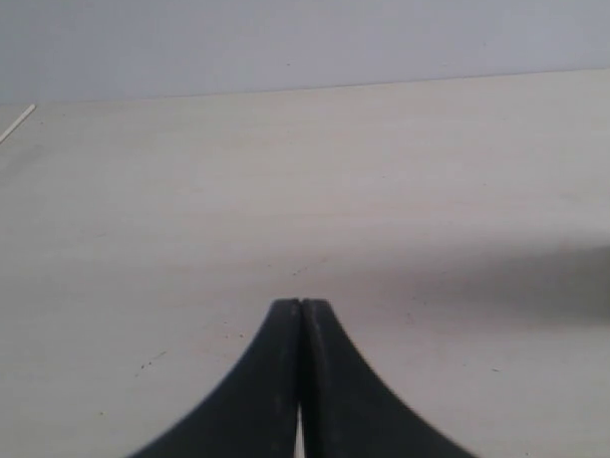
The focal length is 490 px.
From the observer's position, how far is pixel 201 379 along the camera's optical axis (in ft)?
1.035

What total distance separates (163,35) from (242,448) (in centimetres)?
62.8

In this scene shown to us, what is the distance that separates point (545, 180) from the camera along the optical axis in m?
0.456

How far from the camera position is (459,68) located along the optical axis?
0.650 metres

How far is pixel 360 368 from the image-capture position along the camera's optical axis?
0.087 meters

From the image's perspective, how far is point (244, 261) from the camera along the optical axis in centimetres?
39.6

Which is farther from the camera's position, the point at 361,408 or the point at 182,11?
the point at 182,11

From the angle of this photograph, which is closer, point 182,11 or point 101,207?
point 101,207

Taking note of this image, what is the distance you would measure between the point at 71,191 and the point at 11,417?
0.247m

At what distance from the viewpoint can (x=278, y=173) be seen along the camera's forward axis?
49.5 cm

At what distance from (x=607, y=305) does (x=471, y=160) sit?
19.6cm

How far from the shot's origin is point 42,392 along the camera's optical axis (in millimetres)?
316

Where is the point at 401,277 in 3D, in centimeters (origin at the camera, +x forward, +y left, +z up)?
(37.2, -7.2, -3.6)

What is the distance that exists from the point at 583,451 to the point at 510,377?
0.167 feet

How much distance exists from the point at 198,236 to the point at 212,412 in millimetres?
362

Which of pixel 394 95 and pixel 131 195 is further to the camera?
pixel 394 95

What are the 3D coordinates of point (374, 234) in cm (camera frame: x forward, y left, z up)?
(41.2, -5.8, -0.4)

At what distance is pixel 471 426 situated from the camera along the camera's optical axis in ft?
0.925

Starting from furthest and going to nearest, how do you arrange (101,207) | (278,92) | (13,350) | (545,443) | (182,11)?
(278,92)
(182,11)
(101,207)
(13,350)
(545,443)

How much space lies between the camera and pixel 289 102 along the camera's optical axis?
24.48 inches

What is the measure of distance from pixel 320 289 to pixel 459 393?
0.384 feet

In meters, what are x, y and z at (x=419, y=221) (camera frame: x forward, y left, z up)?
(0.421, -0.098, 0.007)

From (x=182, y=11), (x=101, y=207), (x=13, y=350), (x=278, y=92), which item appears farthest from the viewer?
(x=278, y=92)
